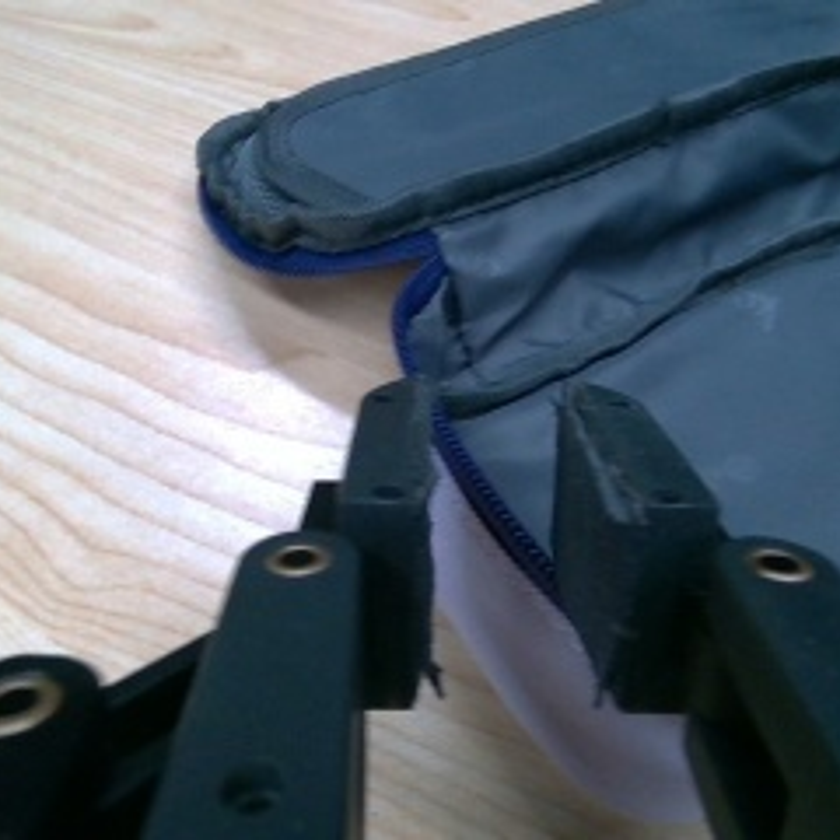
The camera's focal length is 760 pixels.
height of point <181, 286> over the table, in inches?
0.0 inches.

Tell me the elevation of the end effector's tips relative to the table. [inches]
2.0 inches.

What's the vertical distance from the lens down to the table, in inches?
5.8 inches.

